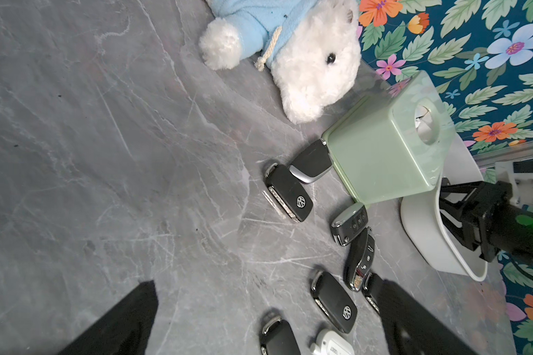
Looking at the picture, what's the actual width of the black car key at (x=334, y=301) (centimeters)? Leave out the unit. 3.5
